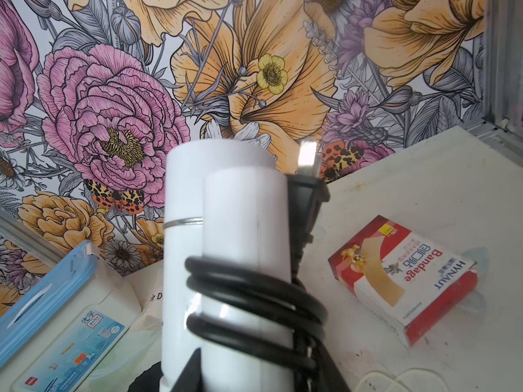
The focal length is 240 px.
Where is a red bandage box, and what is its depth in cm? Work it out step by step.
Location: (403, 278)
Edge pixels: (367, 307), (432, 241)
Span in pixels = √((432 - 367)² + (307 - 241)²) = 93 px
True span ≈ 11.0 cm
Depth = focal length × true span / span in pixels = 240 × 11.0 / 93 = 28.4 cm
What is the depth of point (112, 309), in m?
0.55
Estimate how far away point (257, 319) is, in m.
0.07
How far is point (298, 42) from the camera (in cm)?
42.6
